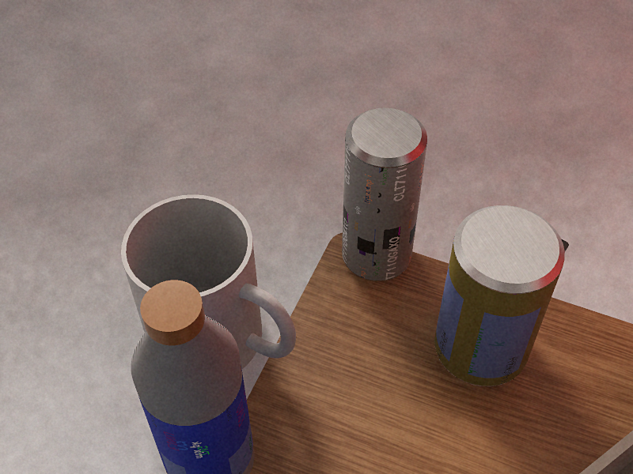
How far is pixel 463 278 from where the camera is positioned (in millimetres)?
515

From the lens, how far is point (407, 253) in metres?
0.632

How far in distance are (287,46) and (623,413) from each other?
44.4 centimetres

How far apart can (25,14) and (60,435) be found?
456 mm

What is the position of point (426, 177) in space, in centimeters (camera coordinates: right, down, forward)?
(9.1, -4.9, 71.2)

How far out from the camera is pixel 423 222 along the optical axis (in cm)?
68.3

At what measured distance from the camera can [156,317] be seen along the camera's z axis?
417mm

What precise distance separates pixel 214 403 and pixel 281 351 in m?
0.116

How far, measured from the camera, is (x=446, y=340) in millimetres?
577

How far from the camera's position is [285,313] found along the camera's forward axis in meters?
0.536

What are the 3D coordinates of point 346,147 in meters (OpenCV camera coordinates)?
(0.019, -0.058, 0.560)

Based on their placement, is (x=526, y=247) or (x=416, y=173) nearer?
(x=526, y=247)

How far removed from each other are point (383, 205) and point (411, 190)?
0.067 feet

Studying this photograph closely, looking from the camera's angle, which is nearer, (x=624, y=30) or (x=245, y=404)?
(x=245, y=404)

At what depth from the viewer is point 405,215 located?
589 mm

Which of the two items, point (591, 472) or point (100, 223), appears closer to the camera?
point (591, 472)

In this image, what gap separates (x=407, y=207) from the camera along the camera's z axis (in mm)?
584
